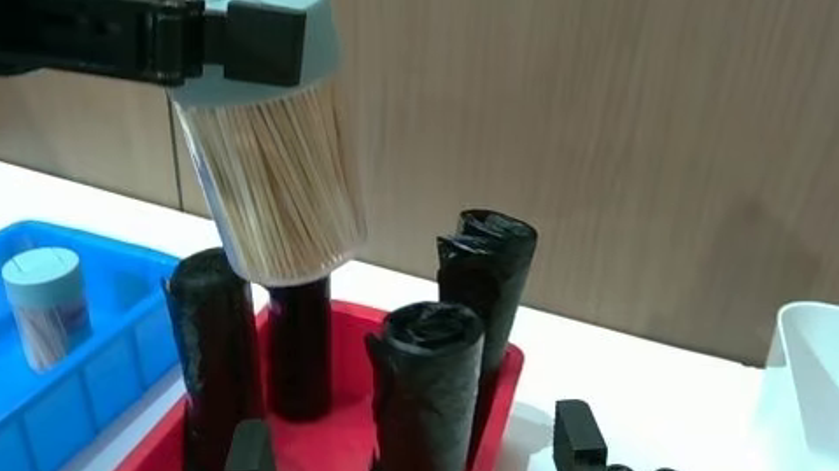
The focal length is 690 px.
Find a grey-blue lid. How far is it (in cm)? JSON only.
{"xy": [41, 275], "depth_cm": 47.1}
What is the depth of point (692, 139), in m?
0.505
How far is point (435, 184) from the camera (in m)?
0.611
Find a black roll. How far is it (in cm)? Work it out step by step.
Pixel: (209, 296)
Endpoints: (183, 375), (256, 367)
Size in pixels = √((256 - 183)² + (375 - 367)²) = 73 px
True size ≈ 3.7 cm
Distance from the camera = focal length × true size / size in pixels = 690 × 3.7 / 73 = 35.0 cm
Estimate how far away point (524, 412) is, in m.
0.500
